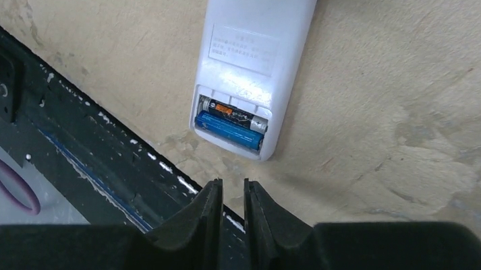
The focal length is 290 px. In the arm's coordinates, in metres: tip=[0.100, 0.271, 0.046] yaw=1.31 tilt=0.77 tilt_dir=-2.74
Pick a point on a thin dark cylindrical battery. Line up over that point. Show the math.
Thin dark cylindrical battery: pixel (241, 118)
Where the gripper would land: (263, 161)
Gap right in the picture ~ -0.007 m
Gap up in the picture ~ 0.028 m
Picture right, in the arm's axes = (cos(yaw), sin(yaw)) = (cos(1.31), sin(1.31)) = (0.258, 0.966)
Picture up, in the arm's axes = (-sin(yaw), cos(yaw)) = (-0.966, 0.258)
Move = gap right * picture right + gap up * picture up = -0.007 * (0.258, 0.966) + 0.028 * (-0.966, 0.258) = (-0.029, 0.000) m
Goal = tip + move = (0.100, 0.271) + (-0.029, 0.000) = (0.071, 0.271) m
Distance to move = sqrt((-0.029)**2 + 0.000**2) = 0.029 m
Already lined up (within 0.02 m)? 0.029 >= 0.02, so no
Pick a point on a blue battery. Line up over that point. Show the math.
Blue battery: pixel (245, 137)
Where the gripper would land: (263, 161)
Gap right in the picture ~ -0.005 m
Gap up in the picture ~ 0.017 m
Picture right, in the arm's axes = (cos(yaw), sin(yaw)) = (cos(1.31), sin(1.31)) = (0.258, 0.966)
Picture up, in the arm's axes = (-sin(yaw), cos(yaw)) = (-0.966, 0.258)
Move = gap right * picture right + gap up * picture up = -0.005 * (0.258, 0.966) + 0.017 * (-0.966, 0.258) = (-0.018, 0.000) m
Goal = tip + move = (0.100, 0.271) + (-0.018, 0.000) = (0.082, 0.271) m
Distance to move = sqrt((-0.018)**2 + 0.000**2) = 0.018 m
Already lined up (within 0.02 m)? 0.018 < 0.02, so yes
